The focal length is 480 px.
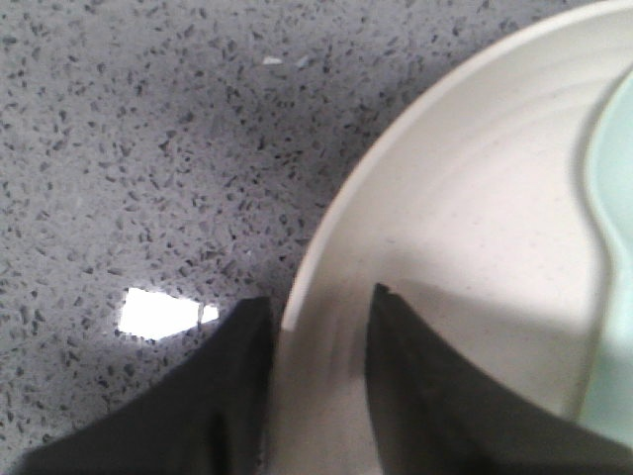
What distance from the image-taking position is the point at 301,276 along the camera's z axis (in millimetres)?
111

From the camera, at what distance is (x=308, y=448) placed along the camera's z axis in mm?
118

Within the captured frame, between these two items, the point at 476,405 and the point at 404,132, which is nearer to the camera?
the point at 476,405

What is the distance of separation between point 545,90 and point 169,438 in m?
0.12

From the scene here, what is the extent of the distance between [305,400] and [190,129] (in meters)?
0.08

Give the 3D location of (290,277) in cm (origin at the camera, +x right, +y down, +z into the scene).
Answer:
(-0.7, 1.7, 13.2)

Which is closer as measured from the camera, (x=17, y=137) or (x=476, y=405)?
(x=476, y=405)

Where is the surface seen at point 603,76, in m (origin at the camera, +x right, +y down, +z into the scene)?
(0.073, -0.035, 0.125)

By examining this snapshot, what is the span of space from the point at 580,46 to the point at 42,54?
0.454ft

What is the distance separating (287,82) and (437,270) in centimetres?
6.6

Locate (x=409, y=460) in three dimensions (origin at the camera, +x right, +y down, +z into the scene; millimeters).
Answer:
(16, 41, 82)

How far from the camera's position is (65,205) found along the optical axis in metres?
0.13

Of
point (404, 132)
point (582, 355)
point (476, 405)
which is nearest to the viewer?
point (476, 405)

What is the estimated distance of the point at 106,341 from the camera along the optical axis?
0.13 m

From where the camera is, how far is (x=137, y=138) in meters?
0.13

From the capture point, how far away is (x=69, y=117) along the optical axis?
133mm

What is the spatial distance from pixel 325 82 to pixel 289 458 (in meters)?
0.10

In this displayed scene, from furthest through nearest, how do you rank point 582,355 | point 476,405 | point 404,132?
point 582,355 > point 404,132 > point 476,405

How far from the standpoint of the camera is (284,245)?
0.436 feet

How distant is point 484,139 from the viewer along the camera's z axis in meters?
0.13

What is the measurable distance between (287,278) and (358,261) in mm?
22

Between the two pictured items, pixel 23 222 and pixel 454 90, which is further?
pixel 23 222

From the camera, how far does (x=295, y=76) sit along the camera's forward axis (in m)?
0.14
